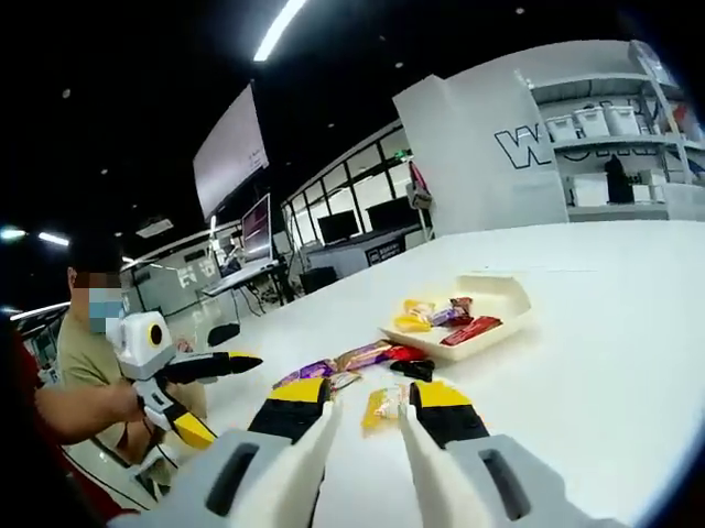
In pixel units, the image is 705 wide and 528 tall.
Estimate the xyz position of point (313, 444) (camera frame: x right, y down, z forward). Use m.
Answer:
(-0.016, 0.050, 0.055)

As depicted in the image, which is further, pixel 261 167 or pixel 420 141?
pixel 420 141

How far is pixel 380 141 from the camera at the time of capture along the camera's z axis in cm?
358.5

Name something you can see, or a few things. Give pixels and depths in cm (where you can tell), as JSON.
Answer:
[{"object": "person", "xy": [77, 363]}, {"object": "cream tray", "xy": [514, 299], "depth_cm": 28.6}, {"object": "yellow packet", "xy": [383, 405], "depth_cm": 18.0}, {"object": "purple packet", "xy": [308, 372], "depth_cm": 26.3}]

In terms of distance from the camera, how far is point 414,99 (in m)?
2.27

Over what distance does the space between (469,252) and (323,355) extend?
57.5 centimetres

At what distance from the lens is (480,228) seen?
2.40 metres

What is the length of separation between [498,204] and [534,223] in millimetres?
473

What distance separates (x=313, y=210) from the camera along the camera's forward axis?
5266 millimetres

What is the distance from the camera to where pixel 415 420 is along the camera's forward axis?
2.97 inches

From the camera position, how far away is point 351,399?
220 millimetres

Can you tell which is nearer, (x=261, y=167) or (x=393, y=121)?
(x=261, y=167)

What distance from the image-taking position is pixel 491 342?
0.22 meters

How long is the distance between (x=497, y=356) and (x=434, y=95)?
3.06m

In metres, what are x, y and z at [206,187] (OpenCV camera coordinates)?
(-0.729, -0.409, 0.819)

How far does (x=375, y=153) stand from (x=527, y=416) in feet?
14.23

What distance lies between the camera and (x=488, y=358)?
217mm

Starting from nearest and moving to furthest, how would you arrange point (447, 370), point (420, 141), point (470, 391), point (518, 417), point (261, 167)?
point (518, 417), point (470, 391), point (447, 370), point (261, 167), point (420, 141)
